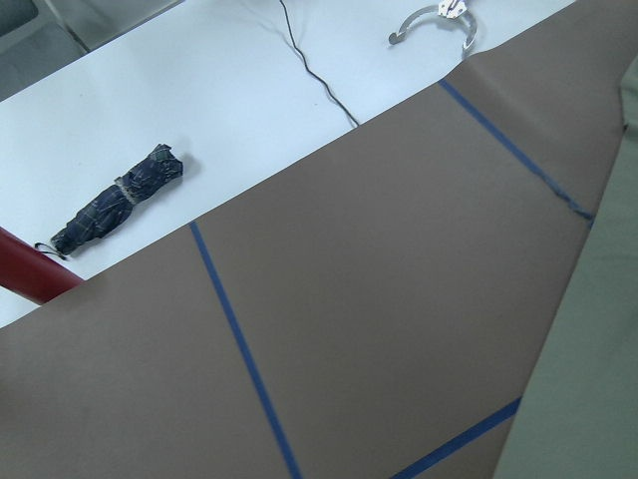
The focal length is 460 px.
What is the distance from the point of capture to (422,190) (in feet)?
1.915

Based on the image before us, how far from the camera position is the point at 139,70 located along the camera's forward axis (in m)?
1.010

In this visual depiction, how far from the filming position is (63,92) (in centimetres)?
103.4

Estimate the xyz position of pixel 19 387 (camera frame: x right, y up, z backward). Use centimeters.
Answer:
(-37.6, -18.2, -57.8)

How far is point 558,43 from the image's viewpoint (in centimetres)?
64.8

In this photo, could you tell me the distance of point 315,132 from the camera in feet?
2.653

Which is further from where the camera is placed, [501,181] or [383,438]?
[501,181]

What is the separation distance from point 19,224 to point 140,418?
21.37 inches

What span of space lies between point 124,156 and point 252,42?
1.161ft

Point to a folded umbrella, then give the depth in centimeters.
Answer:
(117, 199), 81.4 centimeters

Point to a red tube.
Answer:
(29, 274)

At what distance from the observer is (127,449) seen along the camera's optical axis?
50.9cm

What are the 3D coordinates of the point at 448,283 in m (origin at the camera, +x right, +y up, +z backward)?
(0.143, -0.046, -0.517)

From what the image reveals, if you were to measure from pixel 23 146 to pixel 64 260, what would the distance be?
0.342 metres

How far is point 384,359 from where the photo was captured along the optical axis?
1.619 ft

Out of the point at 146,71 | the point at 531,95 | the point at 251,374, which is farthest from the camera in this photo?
the point at 146,71

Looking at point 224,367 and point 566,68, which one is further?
point 566,68

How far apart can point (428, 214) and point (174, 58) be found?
721mm

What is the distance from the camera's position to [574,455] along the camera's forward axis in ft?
1.357
